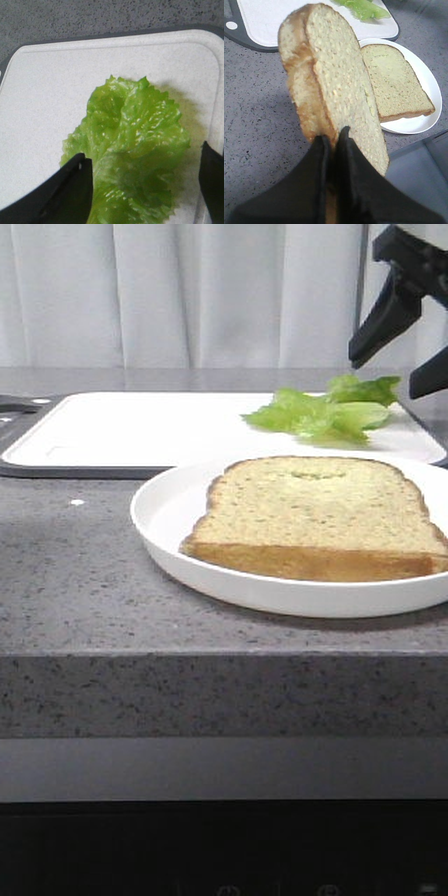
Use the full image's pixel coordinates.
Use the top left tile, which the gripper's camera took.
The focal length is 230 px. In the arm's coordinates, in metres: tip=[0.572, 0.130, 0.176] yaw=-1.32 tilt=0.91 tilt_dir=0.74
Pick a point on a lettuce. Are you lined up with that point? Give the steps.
Lettuce: pixel (130, 157)
Where the gripper would land if it went straight down: (165, 173)
Error right in the image ~ -0.022 m
Error up in the image ~ 0.011 m
Image right, in the arm's axes = (cos(yaw), sin(yaw)) = (cos(-1.32), sin(-1.32)) = (0.248, -0.969)
Image up, in the arm's axes = (-sin(yaw), cos(yaw)) = (0.969, 0.248)
Move = error right * image right + error up * image up = -0.022 * (0.248, -0.969) + 0.011 * (0.969, 0.248) = (0.005, 0.024) m
New position = tip + move = (0.572, 0.130) + (0.005, 0.024) = (0.577, 0.154) m
Distance to move = sqrt(0.005**2 + 0.024**2) = 0.025 m
Lined up (within 0.02 m)? 0.025 >= 0.02, so no
